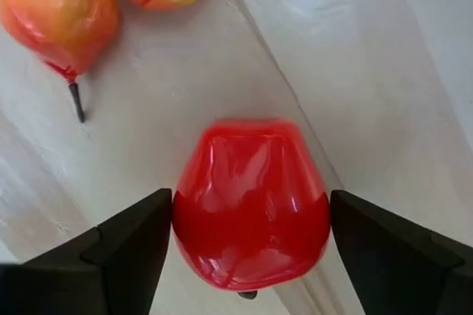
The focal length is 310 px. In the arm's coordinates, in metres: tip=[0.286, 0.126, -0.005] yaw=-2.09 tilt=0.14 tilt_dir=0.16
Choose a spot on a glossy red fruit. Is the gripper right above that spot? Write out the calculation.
Glossy red fruit: at (251, 205)
Going straight down, the gripper lands at: (253, 202)
Offset right in the picture ≈ -0.001 m
Offset up in the picture ≈ 0.005 m
Picture right, in the arm's axes = (cos(yaw), sin(yaw)) = (cos(-2.09), sin(-2.09)) = (-0.496, -0.868)
Picture up, in the arm's axes = (-sin(yaw), cos(yaw)) = (0.868, -0.496)
Move = offset right * picture right + offset up * picture up = -0.001 * (-0.496, -0.868) + 0.005 * (0.868, -0.496) = (0.005, -0.002) m
New position = tip + move = (0.286, 0.126) + (0.005, -0.002) = (0.291, 0.124) m
Length of the move = sqrt(0.005^2 + (-0.002)^2) = 0.005 m
Lined up (within 0.02 m)? 0.005 < 0.02, so yes
